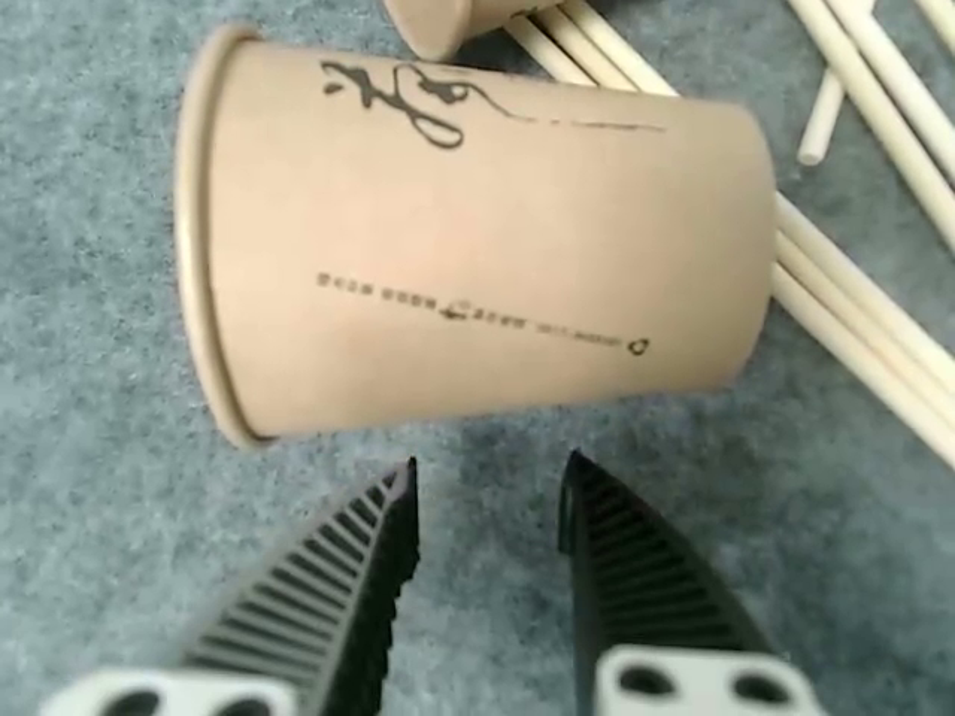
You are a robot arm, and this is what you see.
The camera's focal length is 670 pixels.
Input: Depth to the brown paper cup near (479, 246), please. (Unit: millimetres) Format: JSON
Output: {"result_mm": 91}
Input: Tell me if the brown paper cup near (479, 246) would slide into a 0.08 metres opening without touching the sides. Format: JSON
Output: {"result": true}
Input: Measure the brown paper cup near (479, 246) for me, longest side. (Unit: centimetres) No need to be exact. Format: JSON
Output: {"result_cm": 8}
